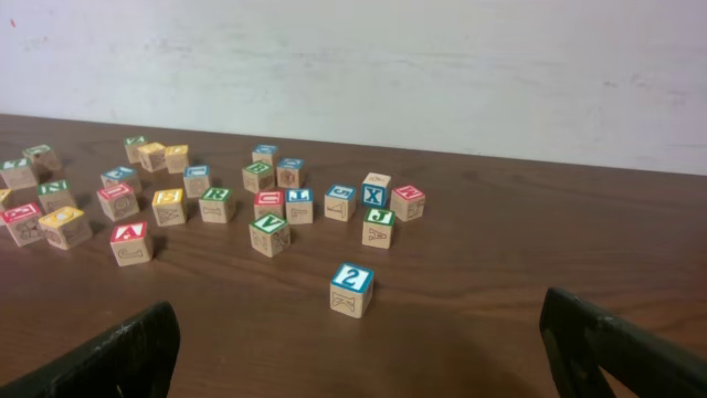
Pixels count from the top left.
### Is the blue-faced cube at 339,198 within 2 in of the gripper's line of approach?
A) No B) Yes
A

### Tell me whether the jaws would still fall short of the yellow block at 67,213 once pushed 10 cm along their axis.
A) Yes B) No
A

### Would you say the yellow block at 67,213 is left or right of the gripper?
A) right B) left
B

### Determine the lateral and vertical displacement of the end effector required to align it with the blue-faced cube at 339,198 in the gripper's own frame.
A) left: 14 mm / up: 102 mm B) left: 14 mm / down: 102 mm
B

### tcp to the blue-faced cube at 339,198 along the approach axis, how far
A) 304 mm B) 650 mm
A

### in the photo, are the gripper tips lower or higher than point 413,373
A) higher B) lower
A

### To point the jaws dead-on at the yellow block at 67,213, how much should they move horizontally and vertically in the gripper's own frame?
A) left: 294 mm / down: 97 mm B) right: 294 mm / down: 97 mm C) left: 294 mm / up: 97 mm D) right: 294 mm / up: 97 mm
A

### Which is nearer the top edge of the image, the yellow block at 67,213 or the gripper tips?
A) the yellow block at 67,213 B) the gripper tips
A

